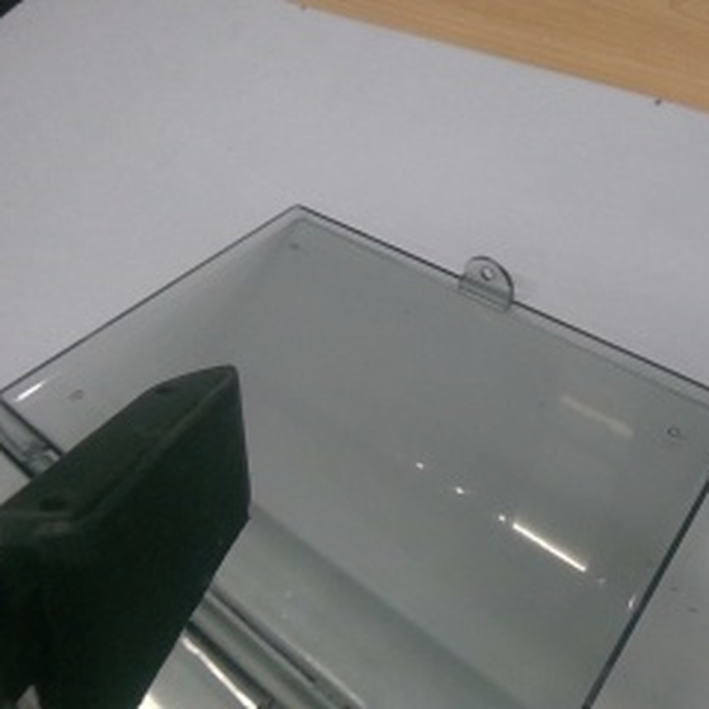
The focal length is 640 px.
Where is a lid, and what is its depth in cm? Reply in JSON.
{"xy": [485, 456], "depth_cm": 19.3}
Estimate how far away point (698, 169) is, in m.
0.229
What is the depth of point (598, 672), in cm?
15.9
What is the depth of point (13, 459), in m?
0.174
